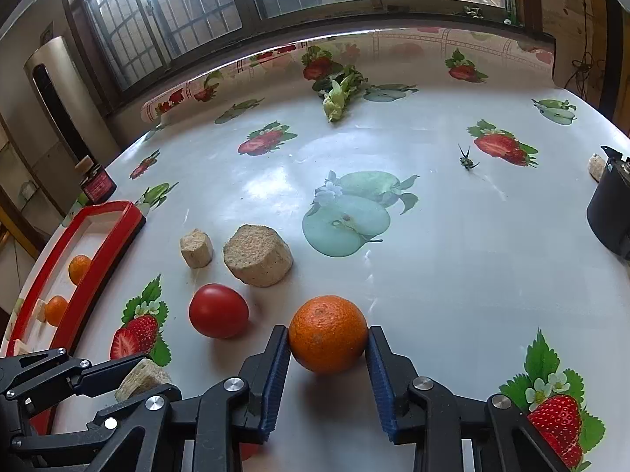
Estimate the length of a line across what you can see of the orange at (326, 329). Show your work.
Real size ≈ 3.5 cm
Edge pixels: (316, 296), (340, 372)
Size in pixels = √((340 − 316)² + (372 − 296)²) = 80 px
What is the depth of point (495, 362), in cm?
10.8
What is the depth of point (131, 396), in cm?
10.9
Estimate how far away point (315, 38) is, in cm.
33.6
